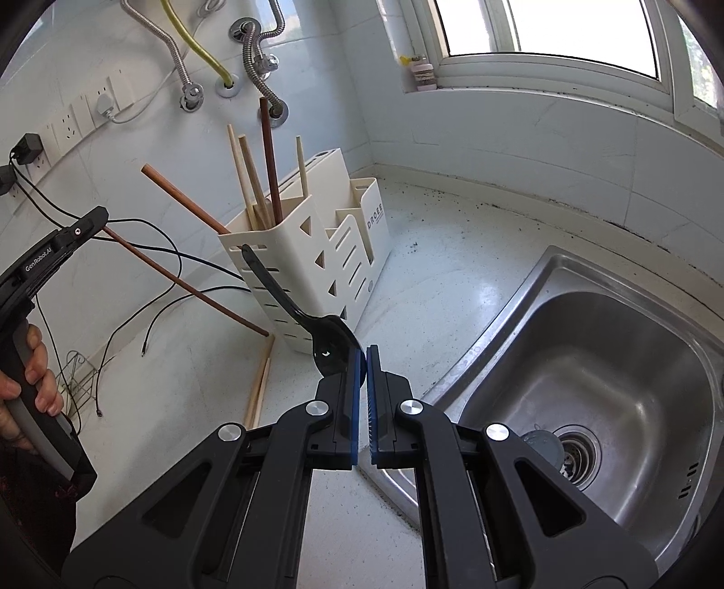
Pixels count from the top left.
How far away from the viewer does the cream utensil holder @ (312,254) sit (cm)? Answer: about 24.2 centimetres
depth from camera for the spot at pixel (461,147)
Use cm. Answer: about 46.2 centimetres
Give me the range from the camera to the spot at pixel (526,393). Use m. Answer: about 0.346 metres
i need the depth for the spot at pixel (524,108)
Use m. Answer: about 0.313 metres
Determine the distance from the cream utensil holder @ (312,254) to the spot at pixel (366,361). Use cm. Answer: about 14.5 centimetres
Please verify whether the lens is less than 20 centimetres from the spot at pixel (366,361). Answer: yes
